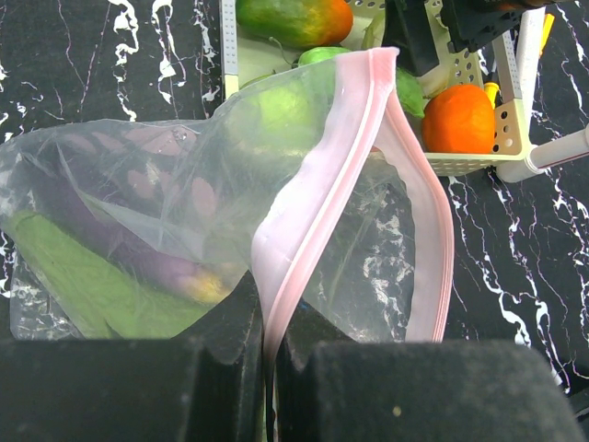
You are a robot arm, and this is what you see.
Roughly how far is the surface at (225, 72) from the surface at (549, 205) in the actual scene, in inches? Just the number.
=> 17
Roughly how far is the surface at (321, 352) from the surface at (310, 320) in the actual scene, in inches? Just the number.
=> 2
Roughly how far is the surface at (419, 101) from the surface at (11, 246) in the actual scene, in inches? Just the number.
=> 15
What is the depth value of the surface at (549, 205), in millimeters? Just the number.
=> 502
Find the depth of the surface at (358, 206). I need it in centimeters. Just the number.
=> 42
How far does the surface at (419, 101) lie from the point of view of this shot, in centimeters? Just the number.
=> 40
